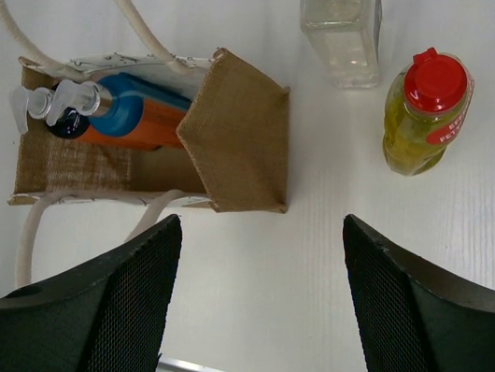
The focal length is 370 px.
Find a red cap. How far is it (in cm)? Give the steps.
Pixel: (436, 78)
Edges: (420, 110), (449, 57)
Size in the image = sqrt((449 - 420)^2 + (110 - 57)^2) = 60 px
Real size: about 2.8 cm
Depth = focal length * real size / size in the image = 370 * 2.8 / 60 = 17.3 cm
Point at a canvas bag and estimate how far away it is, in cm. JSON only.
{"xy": [231, 166], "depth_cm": 31.8}
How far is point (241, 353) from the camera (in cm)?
41.8
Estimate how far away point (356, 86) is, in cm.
38.3
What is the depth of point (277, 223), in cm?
41.1
